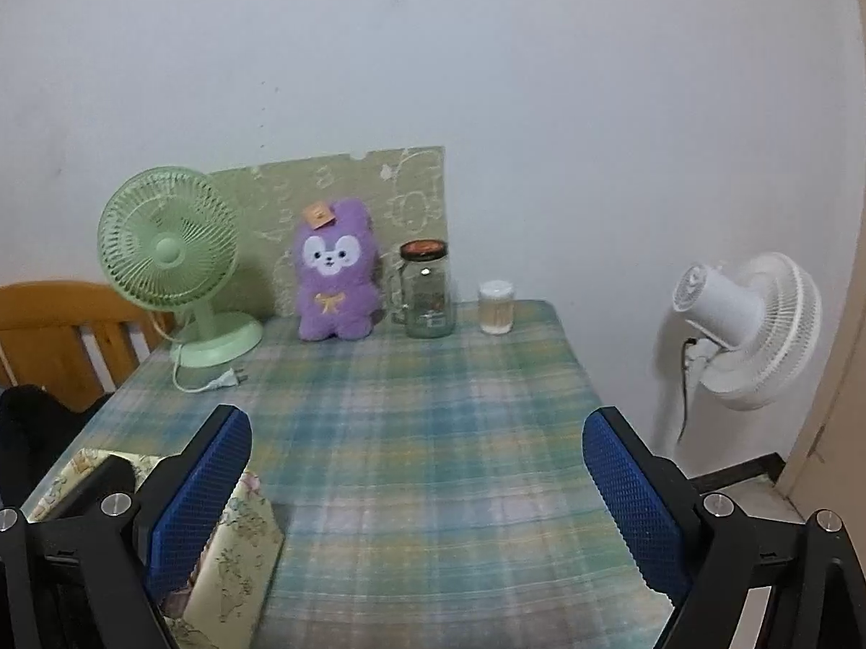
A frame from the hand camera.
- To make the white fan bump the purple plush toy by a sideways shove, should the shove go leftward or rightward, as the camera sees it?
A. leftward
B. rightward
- A
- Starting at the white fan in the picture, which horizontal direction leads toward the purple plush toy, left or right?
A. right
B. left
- B
